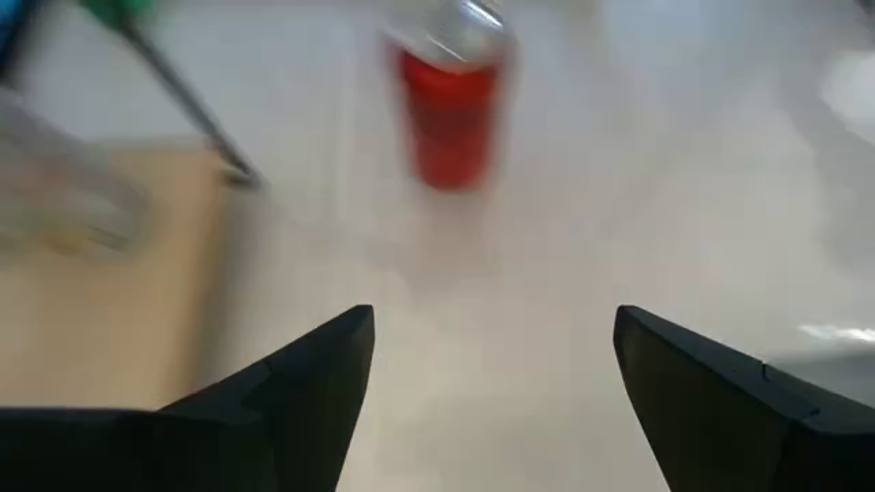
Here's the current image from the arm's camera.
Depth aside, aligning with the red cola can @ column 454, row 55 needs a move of 4 mm to the left and 71 mm up.
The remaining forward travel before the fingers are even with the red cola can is 134 mm.
